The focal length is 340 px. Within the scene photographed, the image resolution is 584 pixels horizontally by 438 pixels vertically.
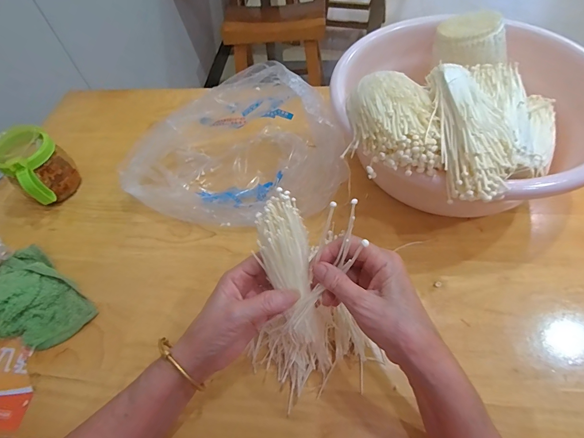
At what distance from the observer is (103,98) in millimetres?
696

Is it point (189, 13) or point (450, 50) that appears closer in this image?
point (450, 50)

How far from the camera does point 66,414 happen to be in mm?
356

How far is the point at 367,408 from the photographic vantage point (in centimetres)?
34.6

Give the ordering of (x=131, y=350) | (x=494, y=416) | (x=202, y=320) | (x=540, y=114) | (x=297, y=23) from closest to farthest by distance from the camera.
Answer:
(x=202, y=320), (x=494, y=416), (x=131, y=350), (x=540, y=114), (x=297, y=23)

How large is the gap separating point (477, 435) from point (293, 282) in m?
0.180

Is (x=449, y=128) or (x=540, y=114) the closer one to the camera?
(x=449, y=128)

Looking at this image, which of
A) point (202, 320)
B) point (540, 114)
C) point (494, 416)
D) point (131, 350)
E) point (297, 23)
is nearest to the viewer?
point (202, 320)

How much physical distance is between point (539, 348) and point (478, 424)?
0.180 m

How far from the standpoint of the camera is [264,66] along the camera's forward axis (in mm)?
455

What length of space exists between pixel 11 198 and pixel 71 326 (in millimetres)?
274

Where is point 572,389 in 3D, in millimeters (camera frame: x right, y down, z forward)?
(285, 173, 351)

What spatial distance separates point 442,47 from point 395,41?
0.223 ft

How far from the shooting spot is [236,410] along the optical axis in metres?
0.352

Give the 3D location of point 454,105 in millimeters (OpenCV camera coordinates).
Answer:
(156, -109, 331)

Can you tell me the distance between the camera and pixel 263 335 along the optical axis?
0.378 metres

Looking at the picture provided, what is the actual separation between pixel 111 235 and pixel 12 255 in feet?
0.418

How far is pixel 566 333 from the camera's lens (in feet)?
1.244

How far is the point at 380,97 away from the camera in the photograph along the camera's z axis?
0.355m

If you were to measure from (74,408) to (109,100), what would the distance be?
567 mm

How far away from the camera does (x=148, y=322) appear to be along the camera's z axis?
40.9 centimetres

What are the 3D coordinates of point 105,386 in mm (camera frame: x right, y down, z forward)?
(-208, 185, 373)
